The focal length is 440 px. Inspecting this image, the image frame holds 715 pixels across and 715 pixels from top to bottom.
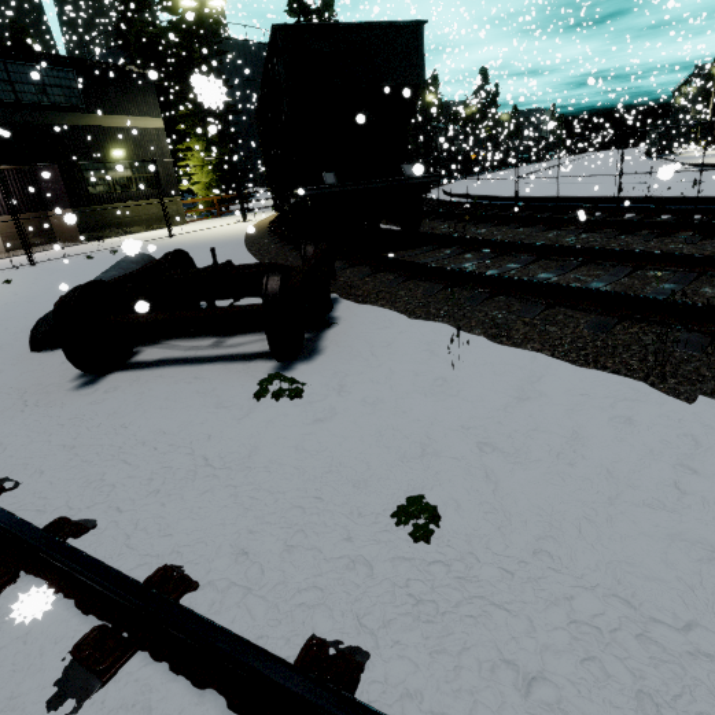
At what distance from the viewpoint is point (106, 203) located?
21018mm

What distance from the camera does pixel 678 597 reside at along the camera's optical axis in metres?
1.83

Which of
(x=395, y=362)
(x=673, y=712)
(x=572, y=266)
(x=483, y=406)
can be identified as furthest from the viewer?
(x=572, y=266)

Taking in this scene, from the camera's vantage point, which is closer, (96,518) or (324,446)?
(96,518)

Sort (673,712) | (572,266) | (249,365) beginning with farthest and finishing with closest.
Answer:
(572,266)
(249,365)
(673,712)

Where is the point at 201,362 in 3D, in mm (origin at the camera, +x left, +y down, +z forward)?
(1699, 50, 4867)

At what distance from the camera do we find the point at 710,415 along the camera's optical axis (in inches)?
115

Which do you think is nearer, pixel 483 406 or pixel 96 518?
pixel 96 518

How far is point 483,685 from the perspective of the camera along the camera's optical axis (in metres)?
1.53

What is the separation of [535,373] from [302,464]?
2.12 meters

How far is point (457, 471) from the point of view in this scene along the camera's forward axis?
2.71 meters

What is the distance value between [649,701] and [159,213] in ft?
86.8

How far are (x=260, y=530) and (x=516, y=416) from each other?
192 centimetres

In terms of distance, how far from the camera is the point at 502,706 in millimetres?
1473

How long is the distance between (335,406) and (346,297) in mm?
3394

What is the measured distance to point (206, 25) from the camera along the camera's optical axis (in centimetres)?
1923

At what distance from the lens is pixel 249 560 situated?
6.99ft

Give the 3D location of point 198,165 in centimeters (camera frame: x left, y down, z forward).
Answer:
(967, -1175, 2645)

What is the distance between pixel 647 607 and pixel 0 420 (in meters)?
4.80

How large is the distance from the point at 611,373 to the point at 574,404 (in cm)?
63

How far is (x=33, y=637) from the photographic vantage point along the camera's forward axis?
74.9 inches

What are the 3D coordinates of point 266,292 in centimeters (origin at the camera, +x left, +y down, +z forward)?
(85, -62, 417)

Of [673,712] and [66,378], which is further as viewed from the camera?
[66,378]
